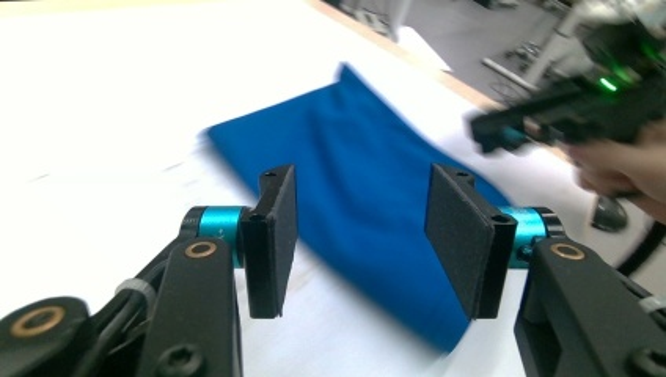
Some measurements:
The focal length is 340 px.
Query: how far between the cloth at <369, 197> and pixel <65, 126>
Give it in mm.
Result: Around 226 millimetres
Query: how far between pixel <363, 145> and pixel <366, 87>
Give it in mm.
Result: Around 100 millimetres
Query: how far between pixel <112, 212> and pixel <541, 175>
Give it in mm.
Result: Around 398 millimetres
